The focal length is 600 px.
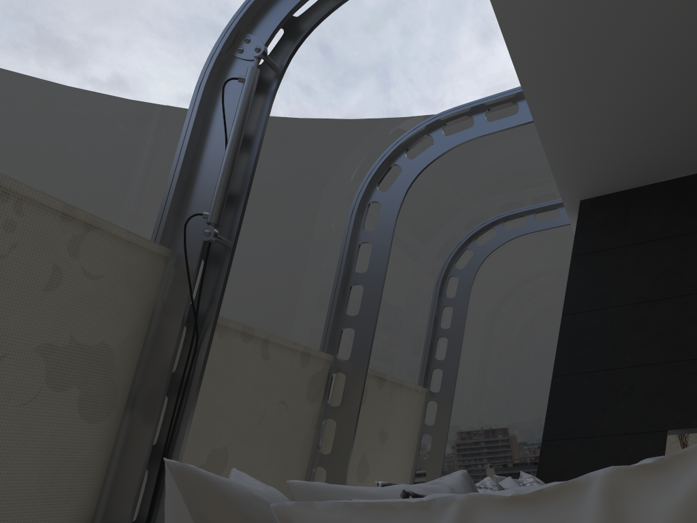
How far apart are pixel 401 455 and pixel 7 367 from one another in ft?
12.1

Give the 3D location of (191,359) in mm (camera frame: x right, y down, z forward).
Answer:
(-651, 405, 2504)

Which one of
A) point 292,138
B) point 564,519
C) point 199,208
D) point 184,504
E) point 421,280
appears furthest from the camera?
point 421,280

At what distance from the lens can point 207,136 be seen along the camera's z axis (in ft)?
8.97

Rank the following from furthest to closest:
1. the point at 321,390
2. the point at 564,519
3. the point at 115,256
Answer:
the point at 321,390
the point at 115,256
the point at 564,519

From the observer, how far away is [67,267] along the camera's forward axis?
7.09 feet

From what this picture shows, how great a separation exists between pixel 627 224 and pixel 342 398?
247cm

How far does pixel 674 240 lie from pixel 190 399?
3547mm

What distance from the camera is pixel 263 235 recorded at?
3287 mm

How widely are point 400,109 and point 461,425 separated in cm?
292

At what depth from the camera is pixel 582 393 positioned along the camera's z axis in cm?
425

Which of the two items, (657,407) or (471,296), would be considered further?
(471,296)

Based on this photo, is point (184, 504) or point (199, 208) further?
point (199, 208)

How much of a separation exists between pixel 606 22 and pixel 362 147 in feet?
5.37

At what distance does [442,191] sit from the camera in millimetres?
4939

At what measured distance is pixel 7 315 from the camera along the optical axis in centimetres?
198

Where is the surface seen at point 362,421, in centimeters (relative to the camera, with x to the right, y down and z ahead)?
(10, 116, 437)

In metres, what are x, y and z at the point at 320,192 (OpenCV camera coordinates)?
(-0.18, -0.43, 3.77)

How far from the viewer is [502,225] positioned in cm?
569

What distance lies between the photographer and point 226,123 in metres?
2.71

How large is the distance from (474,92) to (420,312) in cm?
219

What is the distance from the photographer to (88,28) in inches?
88.4
